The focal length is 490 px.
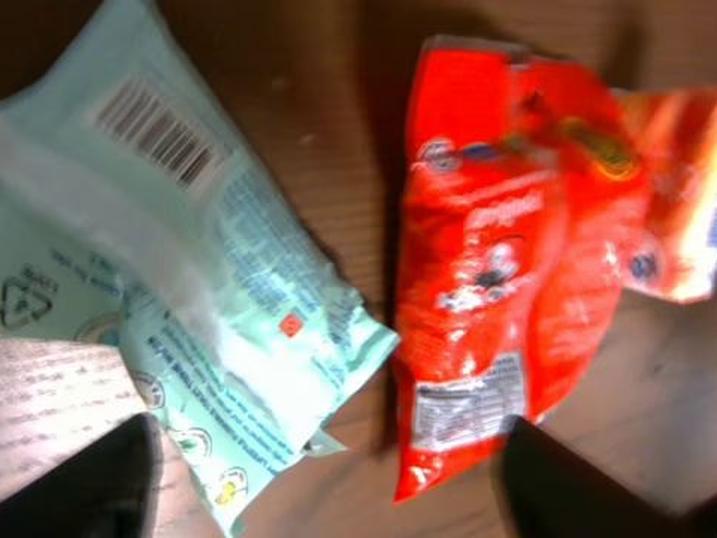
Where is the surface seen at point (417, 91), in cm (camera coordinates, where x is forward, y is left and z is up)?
(11.9, -1.4, 4.3)

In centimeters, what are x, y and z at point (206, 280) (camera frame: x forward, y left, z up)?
(11.8, 3.8, -0.3)

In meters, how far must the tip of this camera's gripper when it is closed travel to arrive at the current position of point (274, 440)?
0.039

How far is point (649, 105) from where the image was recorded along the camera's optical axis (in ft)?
0.570

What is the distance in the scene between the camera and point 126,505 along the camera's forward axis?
88 mm

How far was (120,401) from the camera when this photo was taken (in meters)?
0.137

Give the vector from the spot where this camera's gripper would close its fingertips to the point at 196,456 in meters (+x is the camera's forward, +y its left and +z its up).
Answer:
(0.017, 0.030, -0.010)

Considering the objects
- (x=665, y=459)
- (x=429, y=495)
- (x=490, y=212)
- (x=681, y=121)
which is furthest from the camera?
(x=665, y=459)

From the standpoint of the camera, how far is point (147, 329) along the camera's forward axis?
0.352ft

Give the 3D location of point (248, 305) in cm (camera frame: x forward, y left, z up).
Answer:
(12.3, 2.8, -0.9)

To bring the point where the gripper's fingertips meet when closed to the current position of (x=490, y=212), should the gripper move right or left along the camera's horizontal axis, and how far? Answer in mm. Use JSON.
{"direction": "right", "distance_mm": 43}

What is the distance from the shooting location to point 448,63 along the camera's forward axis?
0.397 feet

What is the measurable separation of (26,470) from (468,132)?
0.506 ft

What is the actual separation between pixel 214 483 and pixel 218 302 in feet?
0.145

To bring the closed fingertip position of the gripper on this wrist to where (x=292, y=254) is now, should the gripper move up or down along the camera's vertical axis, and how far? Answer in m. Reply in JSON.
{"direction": "up", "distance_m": 0.038}

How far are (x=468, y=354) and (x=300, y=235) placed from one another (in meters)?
0.069

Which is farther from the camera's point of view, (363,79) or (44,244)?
(363,79)

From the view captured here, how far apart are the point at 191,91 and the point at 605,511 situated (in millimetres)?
122

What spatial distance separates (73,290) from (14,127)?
0.128 feet

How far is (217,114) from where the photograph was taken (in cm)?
12.7

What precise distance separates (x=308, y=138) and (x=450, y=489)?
0.179 m

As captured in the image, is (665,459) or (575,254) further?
(665,459)

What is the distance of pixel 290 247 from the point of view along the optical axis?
0.446 ft

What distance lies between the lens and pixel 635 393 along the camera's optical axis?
30.0 cm

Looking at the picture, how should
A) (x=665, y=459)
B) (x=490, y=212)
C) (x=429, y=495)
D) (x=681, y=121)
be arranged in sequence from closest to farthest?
(x=490, y=212) < (x=681, y=121) < (x=429, y=495) < (x=665, y=459)

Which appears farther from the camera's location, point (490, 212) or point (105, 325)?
point (490, 212)

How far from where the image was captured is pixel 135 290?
0.361 feet
